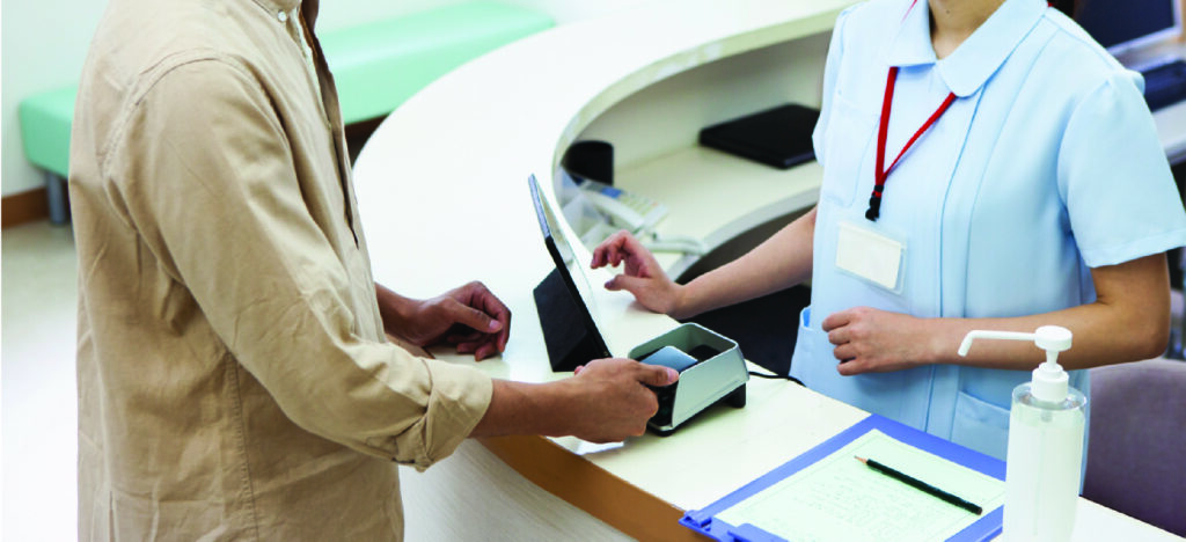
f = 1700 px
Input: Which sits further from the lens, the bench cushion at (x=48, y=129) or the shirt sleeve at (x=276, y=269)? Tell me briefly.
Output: The more distant is the bench cushion.
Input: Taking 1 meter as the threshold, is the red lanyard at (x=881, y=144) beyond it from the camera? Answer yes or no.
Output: yes
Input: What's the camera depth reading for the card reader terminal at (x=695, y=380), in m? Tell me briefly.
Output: Estimated at 1.77 meters.
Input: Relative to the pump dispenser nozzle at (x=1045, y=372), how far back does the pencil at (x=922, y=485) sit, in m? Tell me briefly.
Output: 0.24 meters, approximately.
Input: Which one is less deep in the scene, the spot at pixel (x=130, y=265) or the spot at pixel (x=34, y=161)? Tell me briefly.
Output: The spot at pixel (x=130, y=265) is nearer.
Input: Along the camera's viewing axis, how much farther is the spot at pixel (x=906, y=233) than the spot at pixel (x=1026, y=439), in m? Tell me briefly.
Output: By about 0.57 meters.
